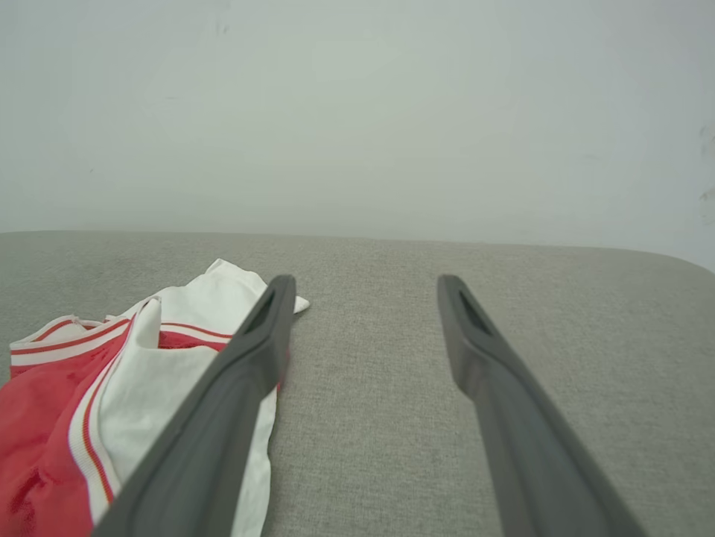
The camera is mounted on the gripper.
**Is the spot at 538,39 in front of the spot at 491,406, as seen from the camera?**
no

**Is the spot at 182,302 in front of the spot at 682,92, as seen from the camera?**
yes

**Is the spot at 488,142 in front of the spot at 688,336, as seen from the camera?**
no

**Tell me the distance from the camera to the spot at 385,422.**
240 millimeters

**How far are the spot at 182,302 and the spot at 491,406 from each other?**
328 millimeters

